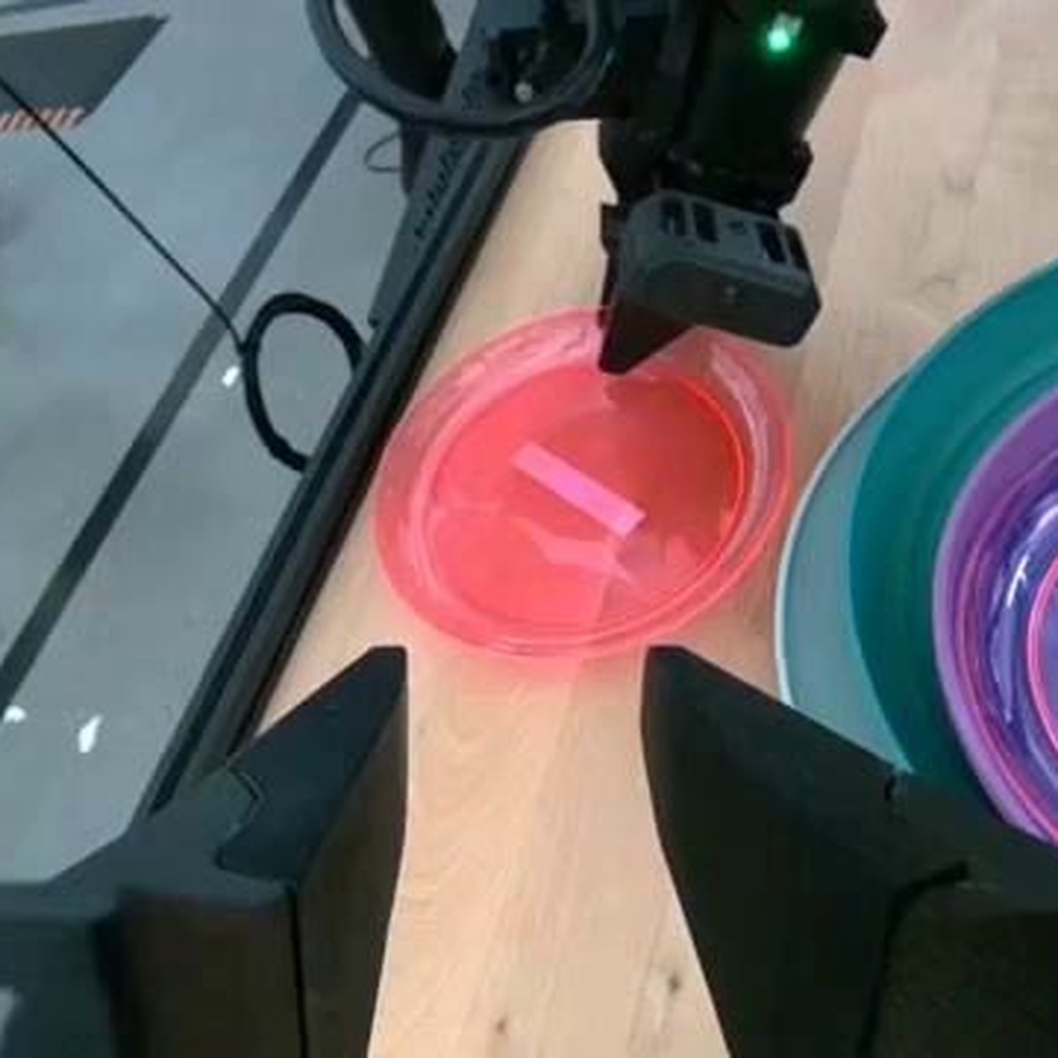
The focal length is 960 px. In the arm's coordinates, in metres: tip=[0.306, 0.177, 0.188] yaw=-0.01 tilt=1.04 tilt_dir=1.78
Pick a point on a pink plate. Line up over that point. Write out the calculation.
Pink plate: at (586, 483)
Spot straight below the gripper: (739, 1021)
Error right in the image ≈ -0.022 m
Error up in the image ≈ 0.187 m
Image right, in the arm's axes = (cos(yaw), sin(yaw)) = (cos(-0.01), sin(-0.01)) = (1.000, -0.010)
Image up, in the arm's axes = (-sin(yaw), cos(yaw)) = (0.010, 1.000)
Move = error right · image right + error up · image up = -0.022 · (1.000, -0.010) + 0.187 · (0.010, 1.000) = (-0.020, 0.187) m
Target = tip + move = (0.306, 0.177) + (-0.020, 0.187) = (0.286, 0.364) m
Distance to move = √((-0.020)² + 0.187²) = 0.188 m
Lined up before the move (within 0.02 m)? 0.188 ≥ 0.02, so no
